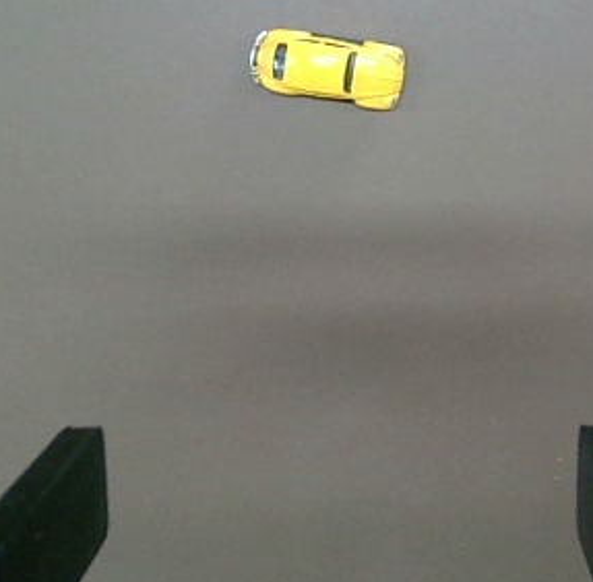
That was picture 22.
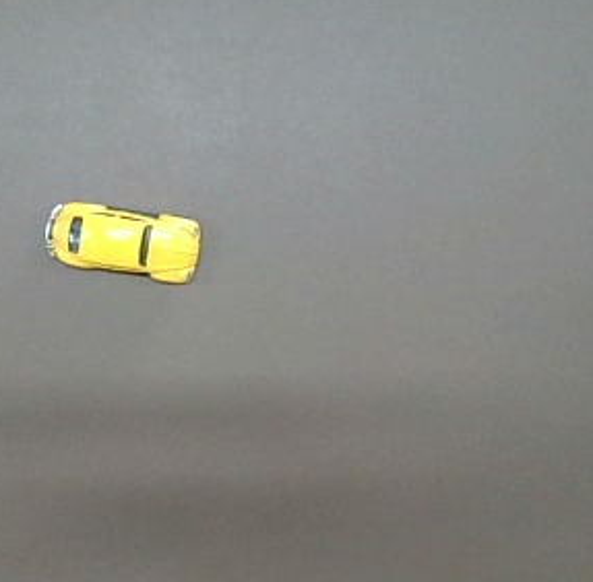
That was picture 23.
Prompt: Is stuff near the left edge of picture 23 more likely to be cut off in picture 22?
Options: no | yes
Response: no

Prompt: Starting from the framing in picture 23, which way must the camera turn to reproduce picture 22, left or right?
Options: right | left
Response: left

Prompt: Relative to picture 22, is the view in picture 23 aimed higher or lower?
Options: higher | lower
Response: higher

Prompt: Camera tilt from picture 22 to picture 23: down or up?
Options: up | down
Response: up

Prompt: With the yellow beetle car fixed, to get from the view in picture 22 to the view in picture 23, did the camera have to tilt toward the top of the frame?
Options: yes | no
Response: yes

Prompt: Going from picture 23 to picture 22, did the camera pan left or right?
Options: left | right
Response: left

